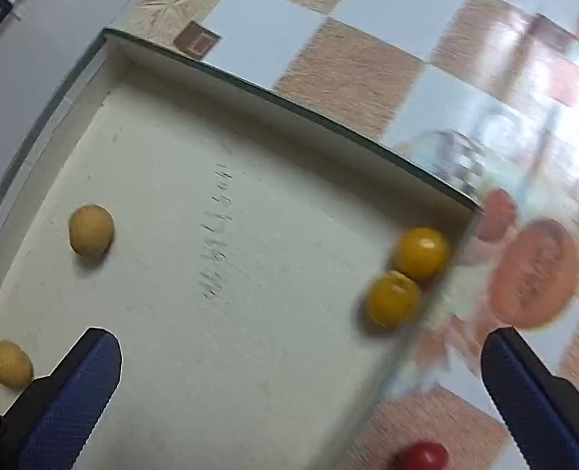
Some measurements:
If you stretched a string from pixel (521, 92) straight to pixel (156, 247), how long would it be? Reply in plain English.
Pixel (521, 92) and pixel (156, 247) sit about 7.7 inches from each other.
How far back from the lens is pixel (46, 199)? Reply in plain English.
Pixel (46, 199) appears at a camera distance of 8.8 inches.
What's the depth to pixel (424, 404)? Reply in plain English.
Relative to the camera, pixel (424, 404) sits at a depth of 6.7 inches.
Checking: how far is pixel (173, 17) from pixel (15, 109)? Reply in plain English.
Going straight from pixel (173, 17) to pixel (15, 109) covers 41.6 inches.
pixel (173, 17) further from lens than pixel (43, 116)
Yes
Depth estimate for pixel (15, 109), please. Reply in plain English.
In this image, the depth of pixel (15, 109) is roughly 39.1 inches.
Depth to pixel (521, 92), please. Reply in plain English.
The range from the camera to pixel (521, 92) is 7.3 inches.
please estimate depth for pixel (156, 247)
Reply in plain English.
The z-distance from the camera to pixel (156, 247) is 7.9 inches.
